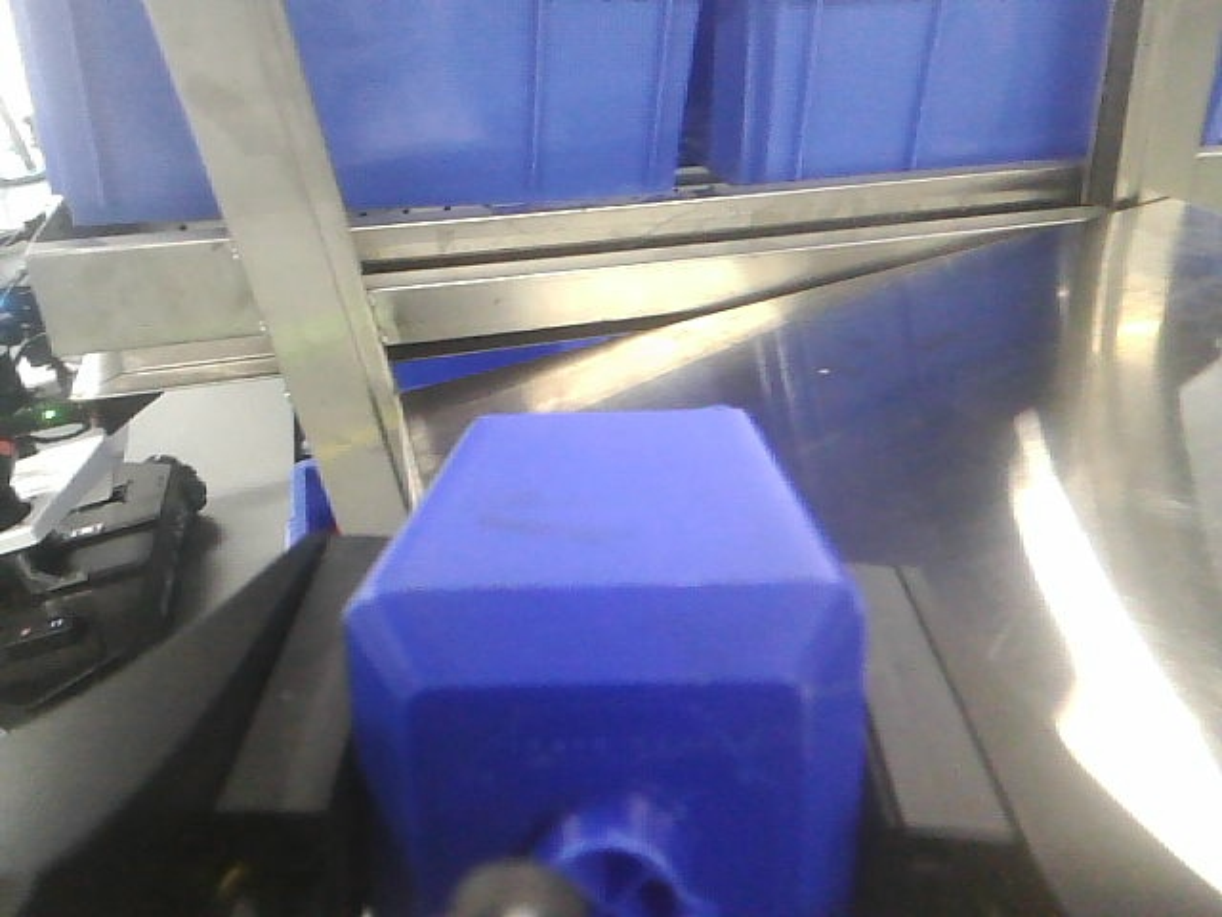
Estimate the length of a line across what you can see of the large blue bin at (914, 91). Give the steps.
Actual size ≈ 28.5 cm
Endpoints: (713, 91), (1098, 91)
Size in the image = 1098 - 713 = 385 px
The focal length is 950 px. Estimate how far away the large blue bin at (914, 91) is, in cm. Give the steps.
Depth = focal length · actual size / size in the image = 950 · 28.5 / 385 = 70.3 cm
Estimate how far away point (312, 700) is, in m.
0.087
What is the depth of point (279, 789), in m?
0.076
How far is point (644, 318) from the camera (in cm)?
65.3
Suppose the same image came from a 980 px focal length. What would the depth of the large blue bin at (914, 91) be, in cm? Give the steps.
Depth = focal length · actual size / size in the image = 980 · 28.5 / 385 = 72.5 cm
